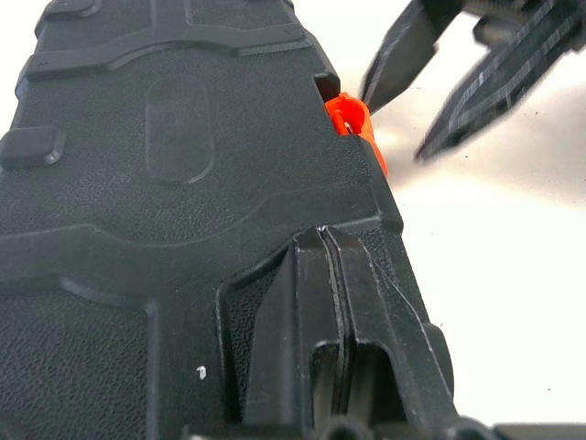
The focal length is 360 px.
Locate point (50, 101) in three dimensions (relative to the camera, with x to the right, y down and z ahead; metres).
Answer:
(-0.085, -0.042, 0.125)

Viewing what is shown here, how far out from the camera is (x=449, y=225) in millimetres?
159

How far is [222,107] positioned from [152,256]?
0.197 feet

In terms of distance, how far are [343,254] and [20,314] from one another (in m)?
0.08

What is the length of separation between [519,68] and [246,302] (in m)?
0.12

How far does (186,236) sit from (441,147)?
0.342 ft

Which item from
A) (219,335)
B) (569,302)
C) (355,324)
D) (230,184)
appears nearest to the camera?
(355,324)

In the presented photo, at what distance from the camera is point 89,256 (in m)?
0.09

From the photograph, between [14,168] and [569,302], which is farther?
[569,302]

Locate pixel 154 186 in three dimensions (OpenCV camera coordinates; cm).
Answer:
(-4.1, -1.1, 10.7)

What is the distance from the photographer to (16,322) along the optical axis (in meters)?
0.09

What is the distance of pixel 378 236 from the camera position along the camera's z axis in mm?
103

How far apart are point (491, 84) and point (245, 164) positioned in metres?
0.09

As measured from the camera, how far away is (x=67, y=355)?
82mm

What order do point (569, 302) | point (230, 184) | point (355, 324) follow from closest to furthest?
point (355, 324) → point (230, 184) → point (569, 302)

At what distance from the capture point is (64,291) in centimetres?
8.9

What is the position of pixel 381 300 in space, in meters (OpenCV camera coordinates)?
(0.016, 0.014, 0.065)

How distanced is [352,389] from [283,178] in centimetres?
6.5

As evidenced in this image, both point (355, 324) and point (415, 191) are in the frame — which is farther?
point (415, 191)

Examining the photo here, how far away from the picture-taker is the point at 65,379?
8.0cm

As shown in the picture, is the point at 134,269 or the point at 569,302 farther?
the point at 569,302

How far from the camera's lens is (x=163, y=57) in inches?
5.48

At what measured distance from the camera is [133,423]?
74 millimetres
